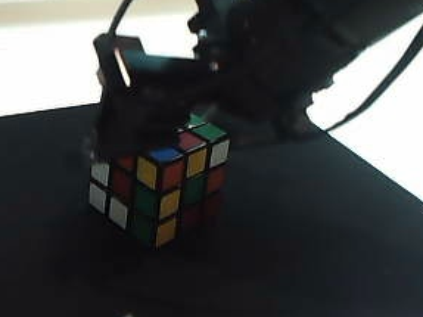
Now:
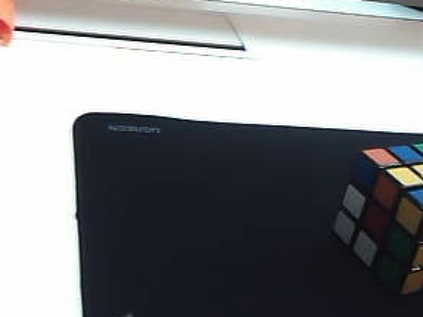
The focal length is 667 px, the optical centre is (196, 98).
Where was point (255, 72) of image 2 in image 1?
[2, 63]
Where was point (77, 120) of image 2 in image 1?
out of view
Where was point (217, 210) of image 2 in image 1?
out of view
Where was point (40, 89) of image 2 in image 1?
out of view
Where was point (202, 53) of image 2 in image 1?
out of view
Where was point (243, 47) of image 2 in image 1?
out of view
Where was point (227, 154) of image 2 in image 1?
out of view
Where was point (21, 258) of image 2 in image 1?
out of view
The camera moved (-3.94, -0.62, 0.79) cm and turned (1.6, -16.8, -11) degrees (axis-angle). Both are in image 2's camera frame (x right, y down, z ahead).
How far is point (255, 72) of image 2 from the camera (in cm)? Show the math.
Same point in image 1: (2, 63)
Lens distortion: small
With the camera's turn undone = (2, 63) rotated by (-1.6, 16.8, 11) degrees = (210, 66)
Parallax in x = 210 - 255 = -45 px
Pixels from centre = 210 - 196 = 14 px
Depth = (focal length · move right - pixels from centre · move ahead) / parallax = (667 · (-3.94) - 14 · 0.79) / (-45) = (-2627.98 - 11.06) / (-45) = -2639.04 / (-45) = 58.6 cm
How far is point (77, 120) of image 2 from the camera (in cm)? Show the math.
Same point in image 1: out of view, so can't triangulate
Depth by eye ≈ 45.8 cm
